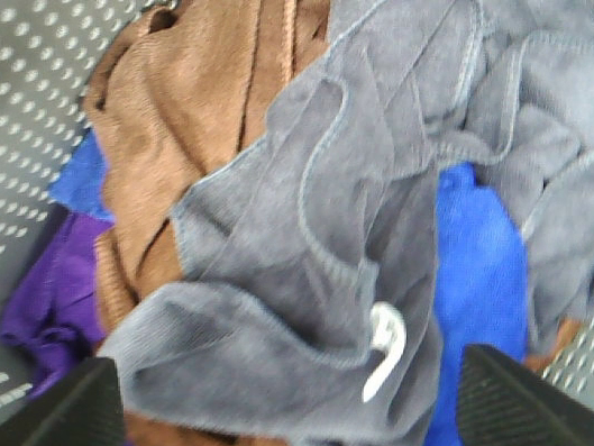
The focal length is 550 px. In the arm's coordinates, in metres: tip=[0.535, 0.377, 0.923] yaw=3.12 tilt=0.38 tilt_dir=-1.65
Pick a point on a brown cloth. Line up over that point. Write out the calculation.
Brown cloth: pixel (186, 83)
Going straight down, the gripper lands at: (270, 325)
Error right in the picture ≈ -0.038 m
Error up in the picture ≈ 0.105 m
Picture right, in the arm's axes = (cos(yaw), sin(yaw)) = (cos(3.12), sin(3.12)) = (-1.000, 0.022)
Picture up, in the arm's axes = (-sin(yaw), cos(yaw)) = (-0.022, -1.000)
Move = error right * picture right + error up * picture up = -0.038 * (-1.000, 0.022) + 0.105 * (-0.022, -1.000) = (0.036, -0.106) m
Goal = tip + move = (0.535, 0.377) + (0.036, -0.106) = (0.571, 0.271) m
Length of the move = sqrt(0.036^2 + (-0.106)^2) = 0.112 m
Lined up to begin with (within 0.02 m)? 0.112 >= 0.02, so no
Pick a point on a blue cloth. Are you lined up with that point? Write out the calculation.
Blue cloth: pixel (481, 287)
Going straight down, the gripper lands at: (270, 325)
Error right in the picture ≈ 0.096 m
Error up in the picture ≈ 0.016 m
Picture right, in the arm's axes = (cos(yaw), sin(yaw)) = (cos(3.12), sin(3.12)) = (-1.000, 0.022)
Picture up, in the arm's axes = (-sin(yaw), cos(yaw)) = (-0.022, -1.000)
Move = error right * picture right + error up * picture up = 0.096 * (-1.000, 0.022) + 0.016 * (-0.022, -1.000) = (-0.096, -0.014) m
Goal = tip + move = (0.535, 0.377) + (-0.096, -0.014) = (0.439, 0.363) m
Length of the move = sqrt((-0.096)^2 + (-0.014)^2) = 0.097 m
Lined up (within 0.02 m)? 0.097 >= 0.02, so no
